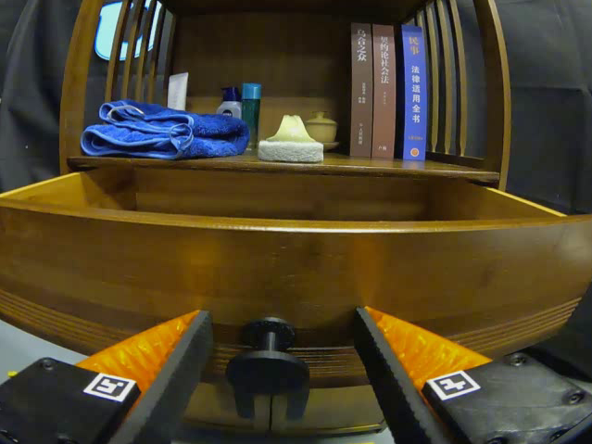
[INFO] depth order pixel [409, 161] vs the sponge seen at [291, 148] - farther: pixel [409, 161]
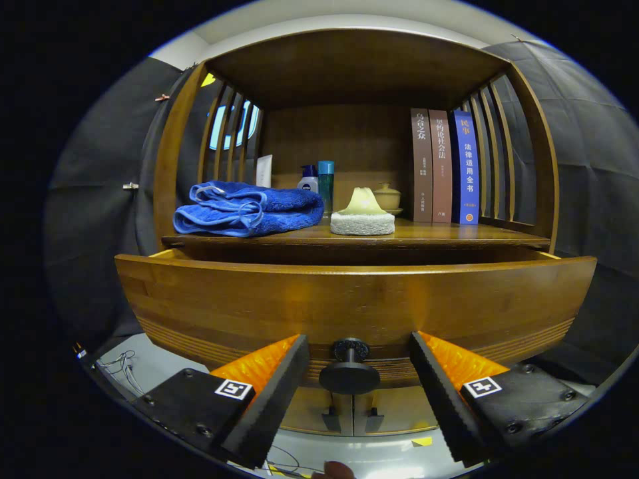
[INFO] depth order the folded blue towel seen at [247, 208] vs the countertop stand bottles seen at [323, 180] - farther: the countertop stand bottles
